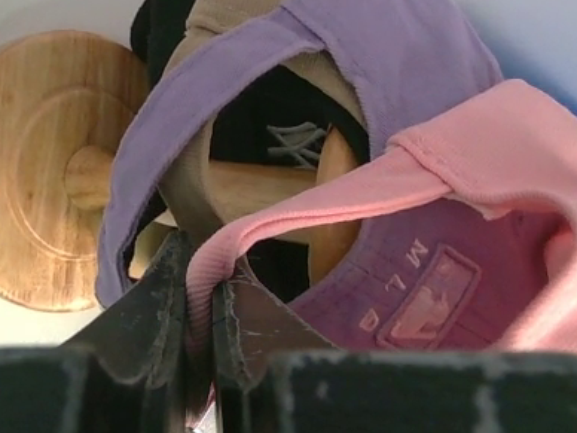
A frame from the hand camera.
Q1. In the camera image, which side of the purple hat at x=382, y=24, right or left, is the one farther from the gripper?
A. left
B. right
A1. B.

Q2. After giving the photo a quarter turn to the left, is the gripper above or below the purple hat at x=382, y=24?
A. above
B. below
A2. B.

